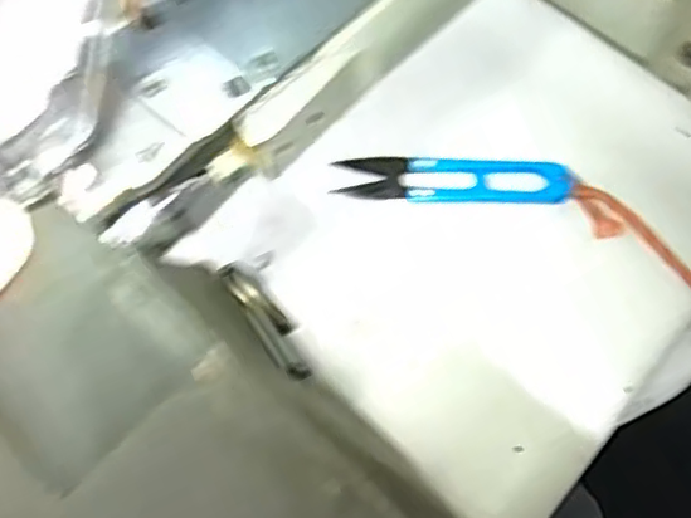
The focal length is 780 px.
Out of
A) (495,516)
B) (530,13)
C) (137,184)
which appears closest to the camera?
(137,184)

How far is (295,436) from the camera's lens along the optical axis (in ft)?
0.57

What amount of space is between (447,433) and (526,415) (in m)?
0.03

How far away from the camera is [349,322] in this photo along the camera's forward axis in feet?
1.05

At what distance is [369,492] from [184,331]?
56 mm

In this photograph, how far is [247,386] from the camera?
179mm

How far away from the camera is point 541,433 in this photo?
0.979 ft

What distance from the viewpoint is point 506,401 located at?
0.30m

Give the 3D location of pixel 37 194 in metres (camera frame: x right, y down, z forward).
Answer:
(-0.071, -0.015, 0.190)

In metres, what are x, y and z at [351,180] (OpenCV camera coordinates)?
(0.003, -0.035, 0.344)

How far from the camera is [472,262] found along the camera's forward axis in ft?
1.06

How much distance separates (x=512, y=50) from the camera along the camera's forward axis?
1.169 ft

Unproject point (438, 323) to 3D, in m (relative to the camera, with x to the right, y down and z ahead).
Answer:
(0.038, 0.026, 0.316)

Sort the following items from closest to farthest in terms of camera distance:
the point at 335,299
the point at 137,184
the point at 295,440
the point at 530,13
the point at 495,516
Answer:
1. the point at 295,440
2. the point at 137,184
3. the point at 495,516
4. the point at 335,299
5. the point at 530,13

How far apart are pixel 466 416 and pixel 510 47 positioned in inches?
6.78

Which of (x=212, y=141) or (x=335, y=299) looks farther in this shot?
(x=335, y=299)

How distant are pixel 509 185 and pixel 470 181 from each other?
17 mm

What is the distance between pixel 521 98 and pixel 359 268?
0.11 m

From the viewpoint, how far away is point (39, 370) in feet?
0.60

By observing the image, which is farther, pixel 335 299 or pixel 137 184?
pixel 335 299

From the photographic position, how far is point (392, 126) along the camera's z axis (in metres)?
0.35

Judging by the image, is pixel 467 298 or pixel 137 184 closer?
pixel 137 184

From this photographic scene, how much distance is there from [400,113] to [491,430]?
5.82 inches
